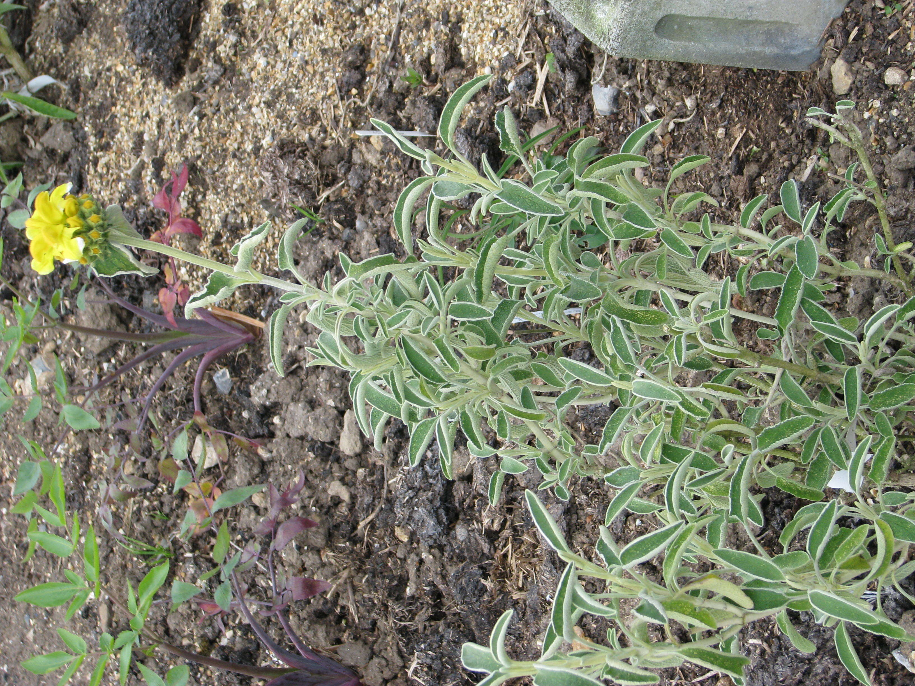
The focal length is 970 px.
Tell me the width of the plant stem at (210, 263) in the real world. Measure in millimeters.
Around 6 millimeters across.
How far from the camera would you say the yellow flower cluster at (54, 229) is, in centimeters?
The yellow flower cluster at (54, 229) sits about 55.4 centimeters away.
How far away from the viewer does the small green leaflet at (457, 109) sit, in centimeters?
57.3 centimeters.
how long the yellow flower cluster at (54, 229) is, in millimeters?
around 51 millimeters
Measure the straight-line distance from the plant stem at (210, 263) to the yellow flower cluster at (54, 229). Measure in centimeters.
It's about 9.5 centimeters.
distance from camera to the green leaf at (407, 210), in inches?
It's about 23.1 inches away.
